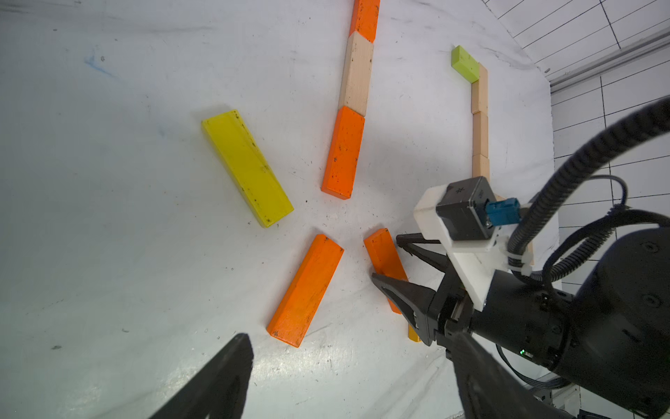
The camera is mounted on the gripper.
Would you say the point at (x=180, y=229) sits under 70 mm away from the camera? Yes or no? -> No.
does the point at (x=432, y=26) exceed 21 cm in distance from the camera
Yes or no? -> Yes.
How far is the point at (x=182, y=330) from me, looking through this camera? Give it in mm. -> 166
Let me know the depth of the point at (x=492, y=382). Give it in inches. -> 2.7
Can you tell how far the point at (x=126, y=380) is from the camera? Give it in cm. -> 14.9
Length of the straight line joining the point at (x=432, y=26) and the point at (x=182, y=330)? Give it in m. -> 0.478
